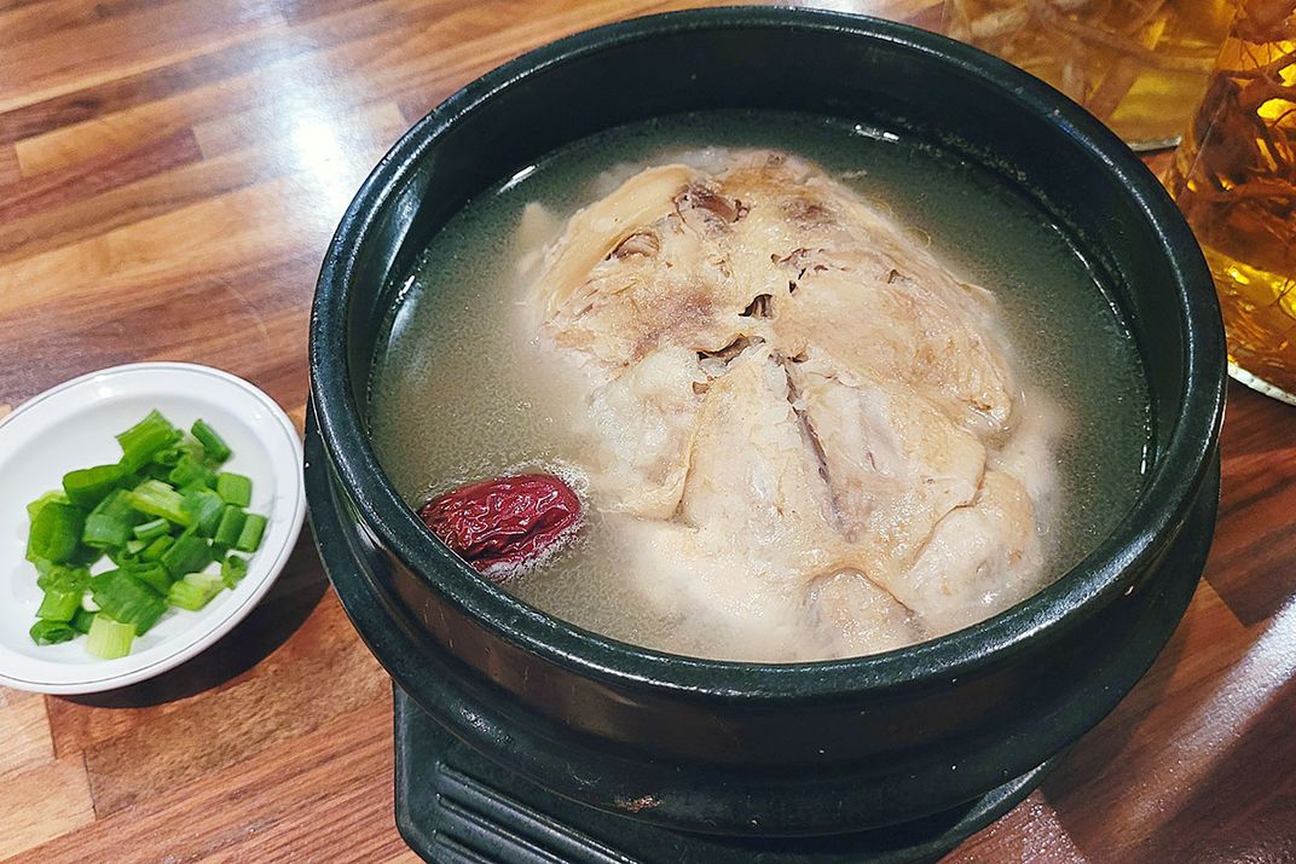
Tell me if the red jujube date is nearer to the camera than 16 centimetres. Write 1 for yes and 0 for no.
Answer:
0
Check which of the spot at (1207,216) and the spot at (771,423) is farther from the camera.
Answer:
The spot at (1207,216)
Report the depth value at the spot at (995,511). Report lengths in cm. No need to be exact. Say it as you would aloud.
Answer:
Thirty-four centimetres
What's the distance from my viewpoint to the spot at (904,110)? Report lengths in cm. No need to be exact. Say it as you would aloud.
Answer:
Forty-one centimetres
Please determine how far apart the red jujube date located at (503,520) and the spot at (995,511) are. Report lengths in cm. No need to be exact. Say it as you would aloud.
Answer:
Nine centimetres
